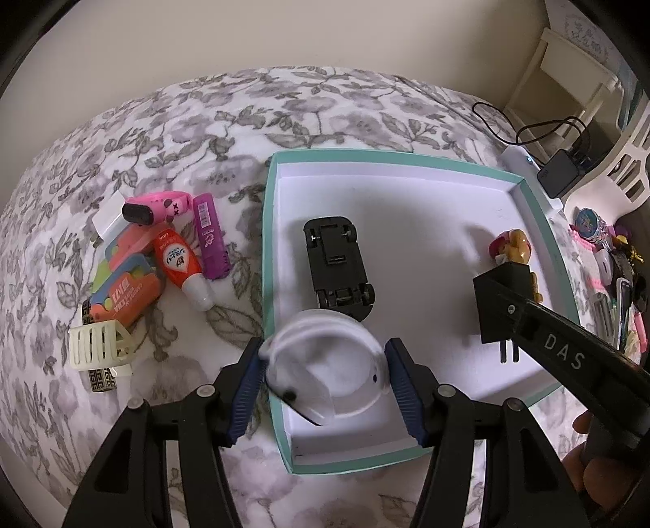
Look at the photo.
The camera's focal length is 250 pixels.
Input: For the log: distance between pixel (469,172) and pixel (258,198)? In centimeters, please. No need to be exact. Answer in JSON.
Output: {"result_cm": 22}
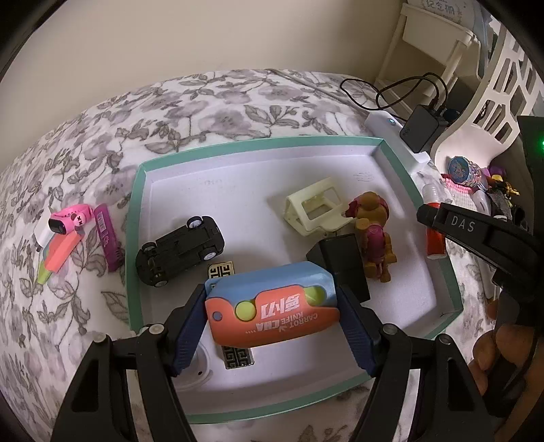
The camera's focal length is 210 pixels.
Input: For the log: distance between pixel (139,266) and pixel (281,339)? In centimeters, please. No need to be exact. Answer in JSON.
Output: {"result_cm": 12}
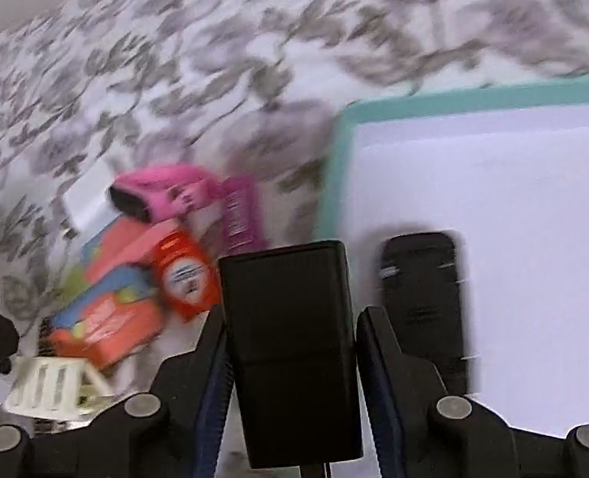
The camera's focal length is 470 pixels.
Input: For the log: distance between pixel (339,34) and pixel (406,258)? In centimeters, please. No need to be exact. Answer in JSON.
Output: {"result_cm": 18}
